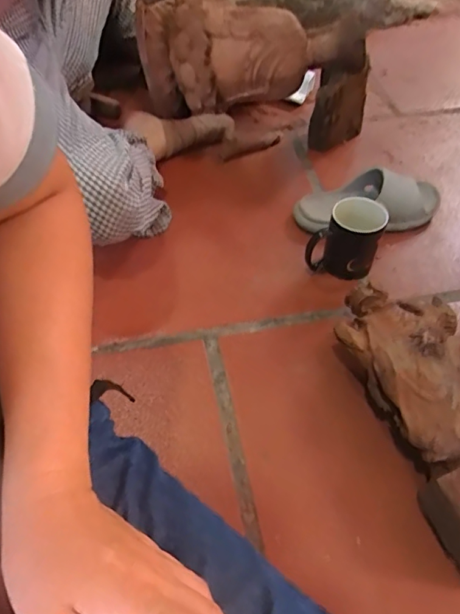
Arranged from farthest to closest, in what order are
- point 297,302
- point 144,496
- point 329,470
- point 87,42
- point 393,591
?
1. point 87,42
2. point 297,302
3. point 329,470
4. point 393,591
5. point 144,496

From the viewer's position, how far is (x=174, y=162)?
3.097ft

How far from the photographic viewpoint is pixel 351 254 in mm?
717

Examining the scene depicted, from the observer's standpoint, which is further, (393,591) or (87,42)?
(87,42)

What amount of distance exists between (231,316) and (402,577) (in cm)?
40.2

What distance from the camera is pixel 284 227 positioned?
82.0cm

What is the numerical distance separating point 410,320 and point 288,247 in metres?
0.256

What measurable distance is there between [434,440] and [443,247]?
0.422 meters

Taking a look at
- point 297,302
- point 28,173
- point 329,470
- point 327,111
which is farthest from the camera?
point 327,111

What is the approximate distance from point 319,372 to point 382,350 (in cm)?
11.8

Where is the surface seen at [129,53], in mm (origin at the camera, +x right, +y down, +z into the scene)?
(-214, -534, 1092)

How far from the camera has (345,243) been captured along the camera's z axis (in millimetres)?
706

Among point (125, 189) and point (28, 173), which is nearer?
point (28, 173)

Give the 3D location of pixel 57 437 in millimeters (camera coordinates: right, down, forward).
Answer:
(-97, 74, 259)

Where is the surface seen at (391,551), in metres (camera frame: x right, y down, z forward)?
(0.173, 0.261, 0.472)

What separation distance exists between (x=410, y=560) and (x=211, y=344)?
0.367 m

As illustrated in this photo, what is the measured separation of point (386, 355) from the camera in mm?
539

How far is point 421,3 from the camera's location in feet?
4.342

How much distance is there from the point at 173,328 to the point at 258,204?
11.78 inches

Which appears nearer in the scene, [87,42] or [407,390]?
[407,390]

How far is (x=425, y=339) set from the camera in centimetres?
54.4

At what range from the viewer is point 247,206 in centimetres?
86.1

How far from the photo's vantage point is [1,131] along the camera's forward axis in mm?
239
